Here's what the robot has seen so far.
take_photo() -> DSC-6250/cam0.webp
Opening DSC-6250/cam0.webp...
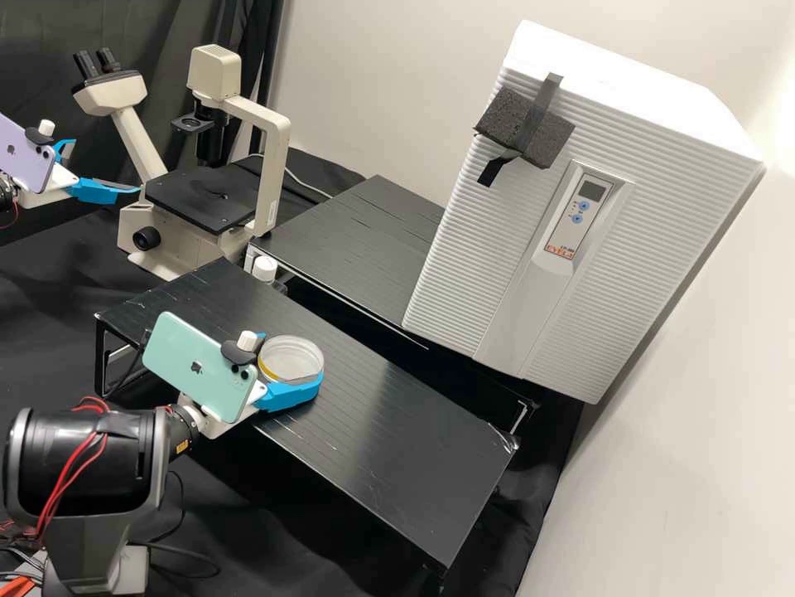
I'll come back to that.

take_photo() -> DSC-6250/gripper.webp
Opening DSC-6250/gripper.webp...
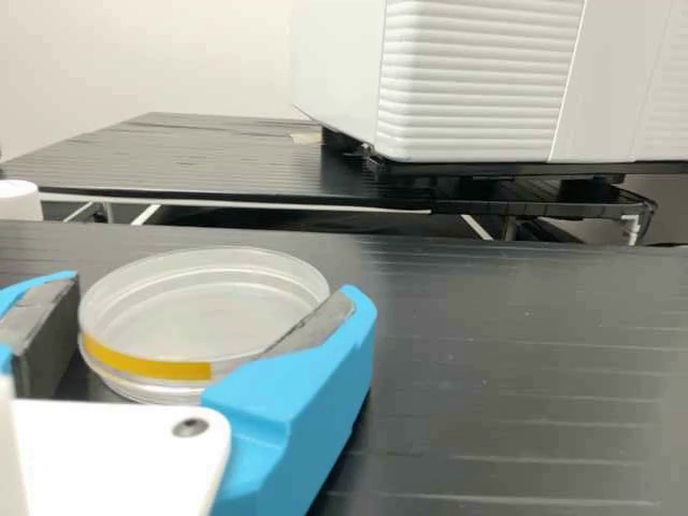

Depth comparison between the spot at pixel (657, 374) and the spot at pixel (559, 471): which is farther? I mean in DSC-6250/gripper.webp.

The spot at pixel (657, 374)

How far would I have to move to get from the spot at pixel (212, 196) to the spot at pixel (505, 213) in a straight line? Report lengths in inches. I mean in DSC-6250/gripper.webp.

About 9.7 in

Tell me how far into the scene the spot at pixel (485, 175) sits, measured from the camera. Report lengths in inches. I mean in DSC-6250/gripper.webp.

About 15.3 in

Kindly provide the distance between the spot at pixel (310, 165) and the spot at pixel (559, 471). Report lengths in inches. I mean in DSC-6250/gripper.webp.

About 16.5 in

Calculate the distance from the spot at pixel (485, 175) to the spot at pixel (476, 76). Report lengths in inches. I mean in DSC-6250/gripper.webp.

About 3.5 in

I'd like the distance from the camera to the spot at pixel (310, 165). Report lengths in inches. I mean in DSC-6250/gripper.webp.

About 20.2 in

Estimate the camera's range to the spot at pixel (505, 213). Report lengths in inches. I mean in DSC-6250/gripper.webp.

About 16.3 in

